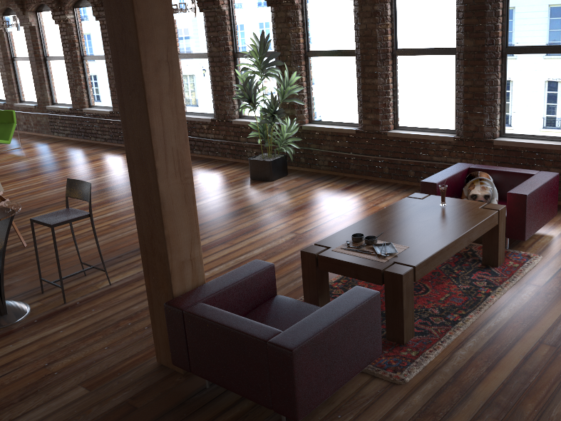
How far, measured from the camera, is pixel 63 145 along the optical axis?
13108 mm

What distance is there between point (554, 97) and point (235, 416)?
5.22 meters

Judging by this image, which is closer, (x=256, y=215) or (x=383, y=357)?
(x=383, y=357)

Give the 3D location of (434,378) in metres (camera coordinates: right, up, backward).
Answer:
(0.98, -1.07, -4.03)

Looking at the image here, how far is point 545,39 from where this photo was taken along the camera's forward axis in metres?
6.88

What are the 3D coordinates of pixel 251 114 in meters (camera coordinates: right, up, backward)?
(-0.47, 1.55, -10.16)

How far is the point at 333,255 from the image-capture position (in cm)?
469

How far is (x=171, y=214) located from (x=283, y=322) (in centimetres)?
101

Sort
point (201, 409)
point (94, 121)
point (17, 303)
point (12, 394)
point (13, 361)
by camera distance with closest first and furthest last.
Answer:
point (201, 409), point (12, 394), point (13, 361), point (17, 303), point (94, 121)

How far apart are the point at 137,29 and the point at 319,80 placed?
18.6 ft

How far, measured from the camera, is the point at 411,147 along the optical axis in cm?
817

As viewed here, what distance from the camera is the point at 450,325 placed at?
15.1 feet

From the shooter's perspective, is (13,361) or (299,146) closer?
(13,361)

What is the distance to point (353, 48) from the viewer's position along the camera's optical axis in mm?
8571

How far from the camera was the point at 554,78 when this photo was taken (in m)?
6.91

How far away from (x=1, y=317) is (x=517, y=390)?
4.01m

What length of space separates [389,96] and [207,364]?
5.36m

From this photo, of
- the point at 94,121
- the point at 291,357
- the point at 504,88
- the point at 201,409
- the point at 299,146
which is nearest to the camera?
the point at 291,357

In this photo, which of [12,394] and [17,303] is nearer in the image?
[12,394]

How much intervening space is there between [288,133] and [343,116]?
2.72 feet

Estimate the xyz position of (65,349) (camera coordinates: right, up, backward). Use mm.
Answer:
(-1609, -1039, -4791)

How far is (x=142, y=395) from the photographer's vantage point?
4.11 meters

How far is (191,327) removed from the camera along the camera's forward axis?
3884 mm
